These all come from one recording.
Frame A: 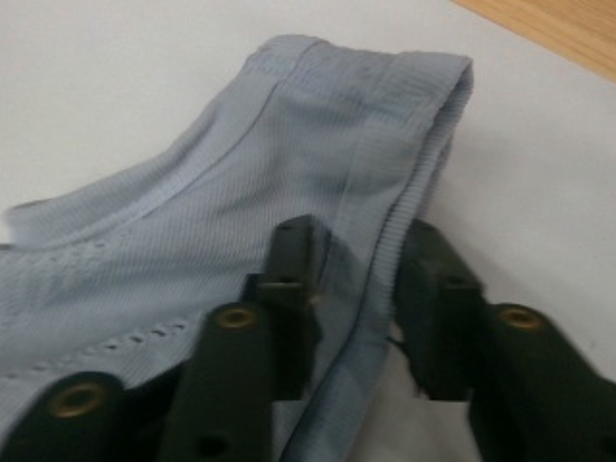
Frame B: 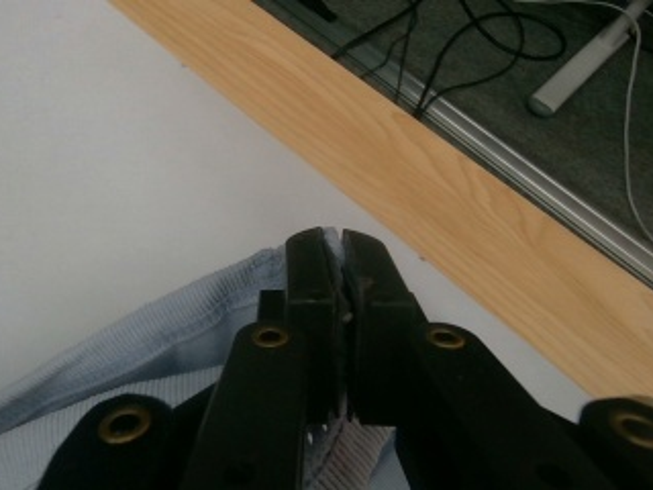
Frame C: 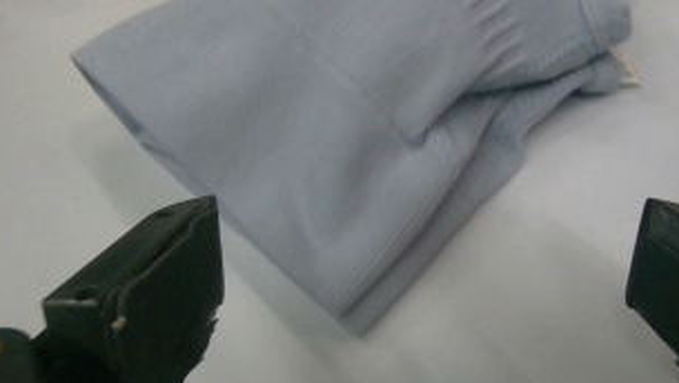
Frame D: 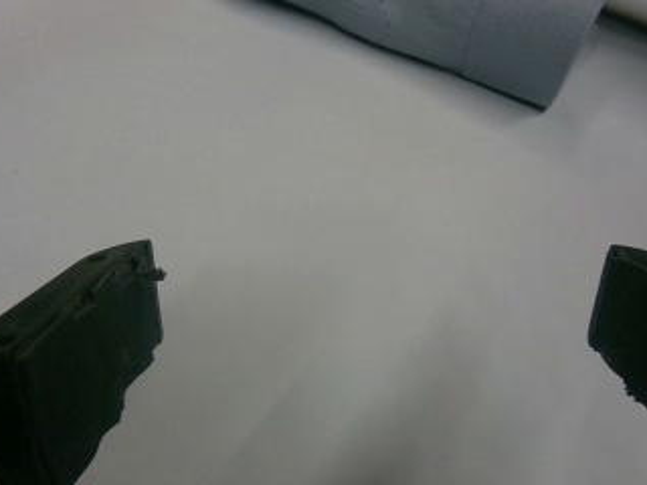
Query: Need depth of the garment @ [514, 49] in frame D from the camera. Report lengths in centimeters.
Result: 23.6 cm.
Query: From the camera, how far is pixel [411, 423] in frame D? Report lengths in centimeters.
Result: 13.8 cm.
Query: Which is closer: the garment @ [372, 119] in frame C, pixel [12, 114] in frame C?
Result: The garment @ [372, 119] in frame C.
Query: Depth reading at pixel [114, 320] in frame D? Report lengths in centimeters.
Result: 7.5 cm.
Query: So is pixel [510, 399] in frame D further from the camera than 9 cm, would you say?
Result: Yes.
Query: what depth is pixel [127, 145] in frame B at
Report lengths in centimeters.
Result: 25.8 cm.
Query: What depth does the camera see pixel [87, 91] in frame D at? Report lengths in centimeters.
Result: 22.3 cm.
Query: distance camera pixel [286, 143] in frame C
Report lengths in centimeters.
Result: 15.9 cm.
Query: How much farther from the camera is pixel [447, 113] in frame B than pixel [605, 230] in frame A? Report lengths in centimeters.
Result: 103.4 cm.
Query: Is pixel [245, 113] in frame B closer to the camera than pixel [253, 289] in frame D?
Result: No.
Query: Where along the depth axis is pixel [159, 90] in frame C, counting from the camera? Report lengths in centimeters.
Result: 16.3 cm.
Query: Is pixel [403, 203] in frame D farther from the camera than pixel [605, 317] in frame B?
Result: No.
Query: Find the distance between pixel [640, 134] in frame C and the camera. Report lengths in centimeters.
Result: 16.9 cm.
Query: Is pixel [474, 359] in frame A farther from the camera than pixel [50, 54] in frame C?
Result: No.
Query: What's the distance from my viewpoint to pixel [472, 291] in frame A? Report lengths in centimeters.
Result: 7.3 cm.
